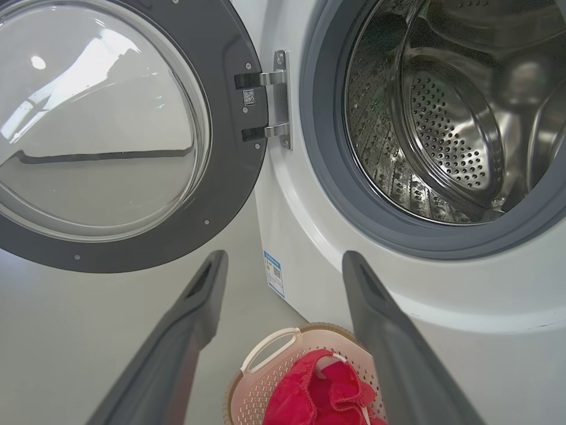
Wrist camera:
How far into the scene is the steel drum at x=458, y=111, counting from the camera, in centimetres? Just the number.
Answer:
50.4
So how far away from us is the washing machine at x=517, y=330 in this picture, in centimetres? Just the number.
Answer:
25.9
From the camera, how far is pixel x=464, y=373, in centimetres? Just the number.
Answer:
31.5
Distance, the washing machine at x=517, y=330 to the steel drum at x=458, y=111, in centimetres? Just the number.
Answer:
38.7
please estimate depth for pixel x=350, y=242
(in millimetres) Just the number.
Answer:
422
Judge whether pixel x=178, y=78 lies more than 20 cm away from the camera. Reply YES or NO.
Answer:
YES
